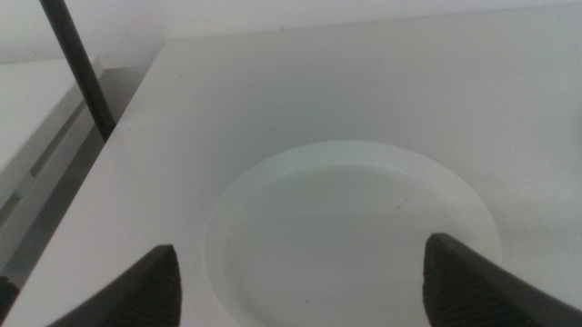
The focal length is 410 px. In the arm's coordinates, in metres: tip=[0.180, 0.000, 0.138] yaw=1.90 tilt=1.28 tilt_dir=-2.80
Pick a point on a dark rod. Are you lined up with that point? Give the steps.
Dark rod: at (102, 119)
Spot straight below the gripper: below the image
Gap right in the image: about -0.206 m
Gap up in the image: about 0.297 m
Image right, in the arm's axes = (cos(yaw), sin(yaw)) = (cos(1.90), sin(1.90)) = (-0.323, 0.946)
Image up, in the arm's axes = (-sin(yaw), cos(yaw)) = (-0.946, -0.323)
Move = gap right * image right + gap up * image up = -0.206 * (-0.323, 0.946) + 0.297 * (-0.946, -0.323) = (-0.214, -0.291) m
Goal = tip + move = (0.180, 0.000) + (-0.214, -0.291) = (-0.034, -0.291) m
Distance to move = sqrt((-0.214)^2 + (-0.291)^2) = 0.361 m
Lined up (within 0.02 m)? 0.361 >= 0.02, so no
